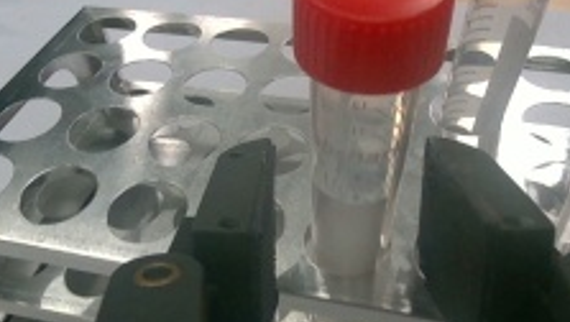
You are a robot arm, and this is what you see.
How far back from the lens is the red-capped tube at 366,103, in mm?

75 millimeters.

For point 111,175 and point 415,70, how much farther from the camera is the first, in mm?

64 millimeters.

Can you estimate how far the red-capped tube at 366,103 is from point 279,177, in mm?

58 millimeters.

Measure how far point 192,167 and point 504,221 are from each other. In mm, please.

81 millimeters.

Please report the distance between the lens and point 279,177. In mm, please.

131 millimeters.

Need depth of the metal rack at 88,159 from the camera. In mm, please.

139 millimeters.

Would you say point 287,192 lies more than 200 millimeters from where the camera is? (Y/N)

N.

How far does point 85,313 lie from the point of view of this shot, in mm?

138 millimeters.

